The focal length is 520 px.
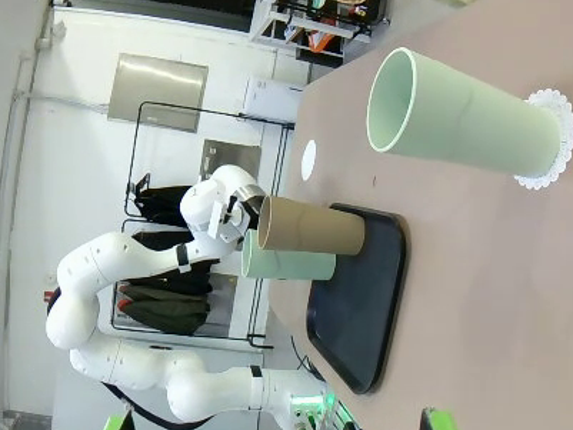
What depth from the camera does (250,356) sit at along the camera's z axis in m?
4.71

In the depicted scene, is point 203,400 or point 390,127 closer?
point 390,127

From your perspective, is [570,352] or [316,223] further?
[316,223]

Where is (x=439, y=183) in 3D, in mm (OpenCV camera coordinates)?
(188, -41, 620)

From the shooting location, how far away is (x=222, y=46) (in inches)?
176.66

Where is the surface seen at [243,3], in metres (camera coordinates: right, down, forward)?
(-0.380, -1.987, 4.574)

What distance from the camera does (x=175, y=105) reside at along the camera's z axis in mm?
4426

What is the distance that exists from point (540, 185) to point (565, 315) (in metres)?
0.12

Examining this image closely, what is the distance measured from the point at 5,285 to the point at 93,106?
5.872 ft

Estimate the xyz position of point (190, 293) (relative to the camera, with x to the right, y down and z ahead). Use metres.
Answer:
(-0.810, 0.658, 4.298)

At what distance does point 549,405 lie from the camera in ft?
1.22

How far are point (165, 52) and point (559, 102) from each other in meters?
4.40

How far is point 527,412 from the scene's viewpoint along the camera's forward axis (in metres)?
0.40

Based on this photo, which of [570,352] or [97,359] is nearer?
[570,352]

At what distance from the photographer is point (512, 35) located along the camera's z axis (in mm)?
503

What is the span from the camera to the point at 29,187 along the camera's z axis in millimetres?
4248

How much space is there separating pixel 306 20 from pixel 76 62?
2239 mm

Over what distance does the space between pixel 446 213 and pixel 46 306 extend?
4528mm

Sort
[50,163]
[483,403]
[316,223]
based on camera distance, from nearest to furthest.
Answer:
[483,403]
[316,223]
[50,163]

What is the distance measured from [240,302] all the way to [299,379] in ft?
11.65

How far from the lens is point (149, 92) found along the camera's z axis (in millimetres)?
4376

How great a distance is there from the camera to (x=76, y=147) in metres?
4.30

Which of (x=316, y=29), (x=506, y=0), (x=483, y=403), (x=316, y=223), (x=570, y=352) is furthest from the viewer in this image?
(x=316, y=29)
